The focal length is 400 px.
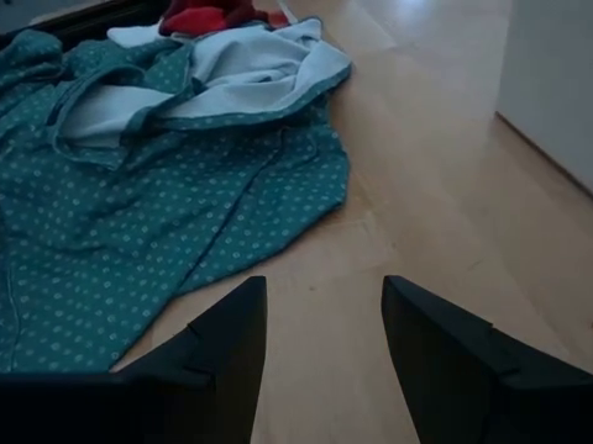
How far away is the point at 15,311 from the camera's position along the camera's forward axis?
20.6 centimetres

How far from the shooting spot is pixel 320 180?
0.238 metres

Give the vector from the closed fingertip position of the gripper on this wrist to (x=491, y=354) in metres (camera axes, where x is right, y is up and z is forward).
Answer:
(0.023, -0.002, -0.045)

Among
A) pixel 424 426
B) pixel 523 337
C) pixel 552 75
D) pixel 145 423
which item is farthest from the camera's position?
pixel 552 75

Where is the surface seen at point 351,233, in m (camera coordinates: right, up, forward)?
(0.029, -0.006, 0.217)

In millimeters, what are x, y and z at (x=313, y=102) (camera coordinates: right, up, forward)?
(11, 79, 265)

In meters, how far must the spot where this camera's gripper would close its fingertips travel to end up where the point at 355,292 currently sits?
0.087

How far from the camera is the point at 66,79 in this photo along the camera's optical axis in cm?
31.1

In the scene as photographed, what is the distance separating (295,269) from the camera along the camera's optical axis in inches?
8.17

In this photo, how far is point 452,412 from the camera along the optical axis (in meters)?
0.070

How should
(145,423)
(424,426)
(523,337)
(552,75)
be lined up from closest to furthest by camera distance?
1. (145,423)
2. (424,426)
3. (523,337)
4. (552,75)

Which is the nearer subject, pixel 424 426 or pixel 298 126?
pixel 424 426

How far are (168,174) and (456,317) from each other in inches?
7.43

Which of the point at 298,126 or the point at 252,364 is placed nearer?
the point at 252,364

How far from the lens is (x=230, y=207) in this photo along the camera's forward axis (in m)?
0.223

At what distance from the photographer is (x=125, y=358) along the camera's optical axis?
0.620 feet

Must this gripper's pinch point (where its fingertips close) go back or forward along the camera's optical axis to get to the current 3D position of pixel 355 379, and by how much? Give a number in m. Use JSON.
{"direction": "forward", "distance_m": 0.057}

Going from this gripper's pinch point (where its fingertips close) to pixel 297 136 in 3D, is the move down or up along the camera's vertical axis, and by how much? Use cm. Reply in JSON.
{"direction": "up", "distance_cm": 7.4}

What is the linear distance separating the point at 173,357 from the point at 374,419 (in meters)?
0.119

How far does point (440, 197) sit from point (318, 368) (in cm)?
11.5

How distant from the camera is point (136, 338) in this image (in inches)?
7.56

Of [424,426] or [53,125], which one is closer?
[424,426]

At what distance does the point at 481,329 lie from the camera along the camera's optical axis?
73 millimetres

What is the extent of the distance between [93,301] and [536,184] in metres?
0.243

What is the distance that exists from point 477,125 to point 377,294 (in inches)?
5.53

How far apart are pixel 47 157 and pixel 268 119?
12.7 centimetres

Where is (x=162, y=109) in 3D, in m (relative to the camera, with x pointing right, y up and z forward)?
(-0.076, 0.064, 0.223)
